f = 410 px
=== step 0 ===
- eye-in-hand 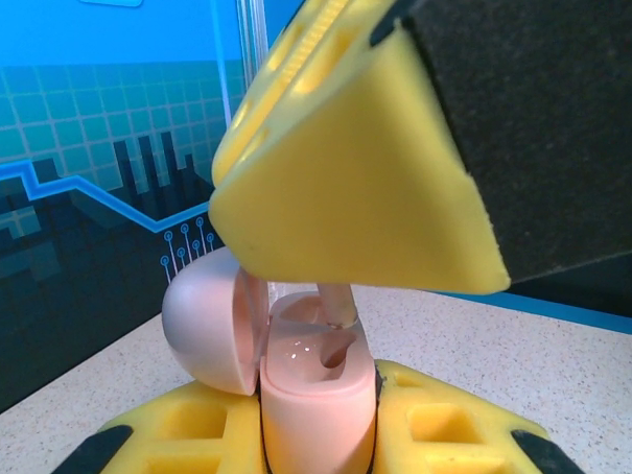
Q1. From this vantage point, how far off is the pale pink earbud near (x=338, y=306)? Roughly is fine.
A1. 3 inches

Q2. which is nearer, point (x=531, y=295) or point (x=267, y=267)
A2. point (x=267, y=267)

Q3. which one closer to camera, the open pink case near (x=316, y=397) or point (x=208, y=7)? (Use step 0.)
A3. the open pink case near (x=316, y=397)

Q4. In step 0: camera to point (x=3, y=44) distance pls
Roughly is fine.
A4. 18 inches

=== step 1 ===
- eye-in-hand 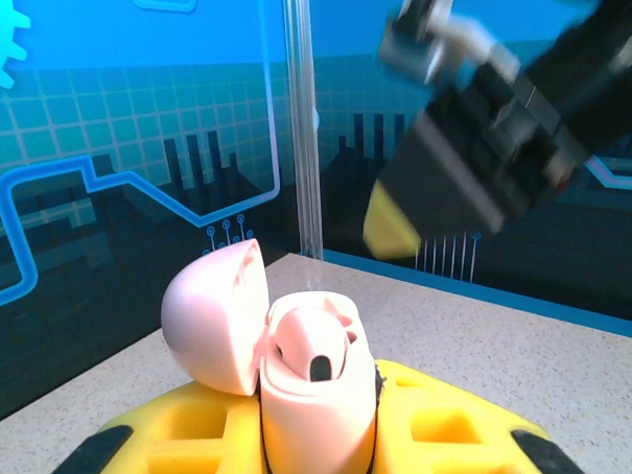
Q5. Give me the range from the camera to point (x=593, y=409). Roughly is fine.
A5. 18 inches

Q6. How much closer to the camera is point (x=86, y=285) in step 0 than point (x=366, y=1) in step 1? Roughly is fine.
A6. 5 inches

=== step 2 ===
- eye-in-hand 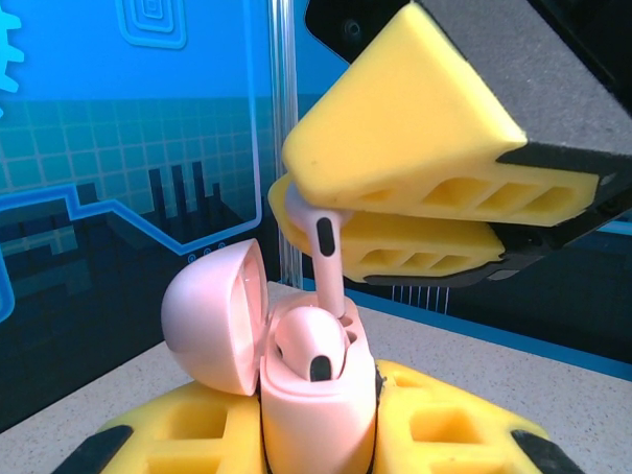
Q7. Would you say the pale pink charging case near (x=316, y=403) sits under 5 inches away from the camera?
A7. yes

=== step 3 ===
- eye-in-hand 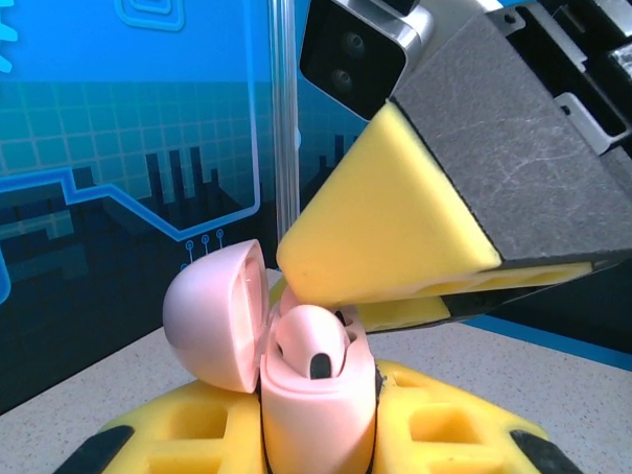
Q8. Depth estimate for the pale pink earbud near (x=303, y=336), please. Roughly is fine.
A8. 3 inches

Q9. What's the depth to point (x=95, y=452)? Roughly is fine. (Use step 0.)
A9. 2 inches

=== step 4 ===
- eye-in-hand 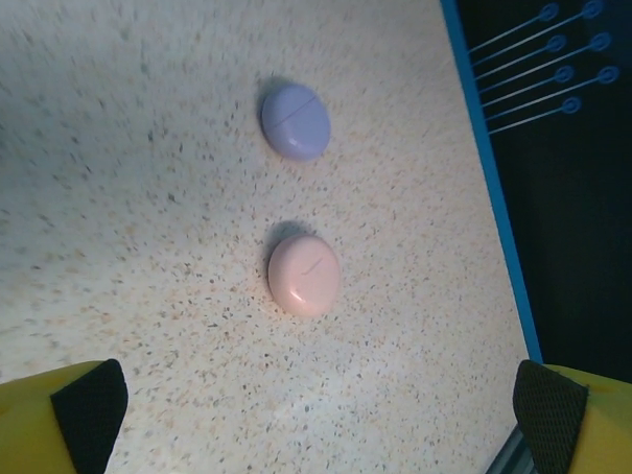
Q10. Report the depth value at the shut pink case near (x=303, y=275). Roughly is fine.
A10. 9 inches

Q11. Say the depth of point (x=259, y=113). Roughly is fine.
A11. 10 inches

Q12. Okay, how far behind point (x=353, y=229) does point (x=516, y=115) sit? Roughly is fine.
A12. 8 inches

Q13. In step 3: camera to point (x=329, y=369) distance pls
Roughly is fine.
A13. 3 inches

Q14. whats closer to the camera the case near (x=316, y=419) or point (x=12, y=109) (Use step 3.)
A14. the case near (x=316, y=419)

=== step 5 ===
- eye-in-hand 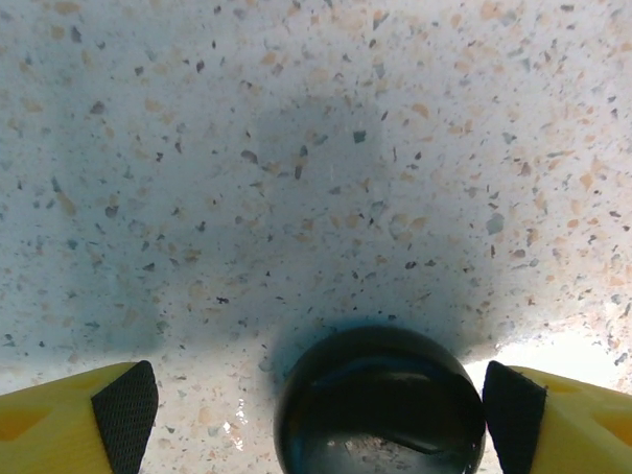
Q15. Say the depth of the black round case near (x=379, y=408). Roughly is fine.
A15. 3 inches

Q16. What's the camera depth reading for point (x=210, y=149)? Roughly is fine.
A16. 4 inches

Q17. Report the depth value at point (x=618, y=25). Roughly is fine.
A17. 3 inches

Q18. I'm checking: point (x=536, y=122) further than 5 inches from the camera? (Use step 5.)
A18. no

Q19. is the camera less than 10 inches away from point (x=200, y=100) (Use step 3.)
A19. no

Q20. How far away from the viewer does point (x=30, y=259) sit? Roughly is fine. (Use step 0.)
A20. 20 inches

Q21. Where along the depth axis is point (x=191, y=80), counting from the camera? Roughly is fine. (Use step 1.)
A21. 25 inches

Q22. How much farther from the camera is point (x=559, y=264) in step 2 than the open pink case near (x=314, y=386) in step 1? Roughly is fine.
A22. 23 inches

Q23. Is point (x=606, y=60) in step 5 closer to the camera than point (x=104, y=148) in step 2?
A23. yes

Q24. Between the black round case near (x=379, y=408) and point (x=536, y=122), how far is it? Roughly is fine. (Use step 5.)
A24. 3 inches

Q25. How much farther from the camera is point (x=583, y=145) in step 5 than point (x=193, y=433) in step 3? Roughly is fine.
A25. 1 inch

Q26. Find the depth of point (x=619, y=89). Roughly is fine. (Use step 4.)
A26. 17 inches

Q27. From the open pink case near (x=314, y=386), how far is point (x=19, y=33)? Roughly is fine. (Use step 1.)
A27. 23 inches

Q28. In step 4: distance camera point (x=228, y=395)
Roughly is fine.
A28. 8 inches

